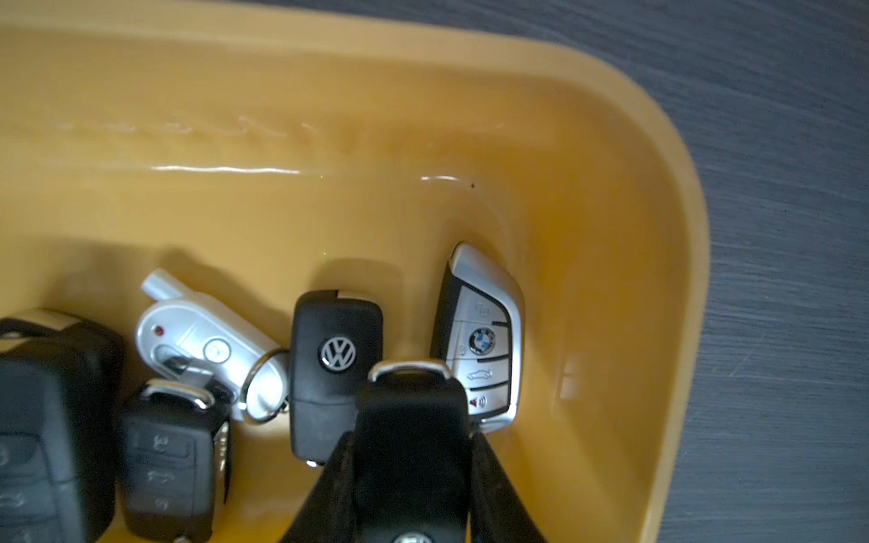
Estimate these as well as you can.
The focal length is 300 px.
**If I draw an arrow from the black car key at pixel (173, 419) to the gripper, does it point right or left?
A: right
B: left**
A

**After a left-right flip of the image, is the key fob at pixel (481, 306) to the left or right of the black car key at pixel (173, 419)?
A: left
B: right**
A

**If the photo is trimmed a little at a time from the top, which of the black car key at pixel (173, 419) or the key fob gets cut off first?
A: the black car key
B: the key fob**
B

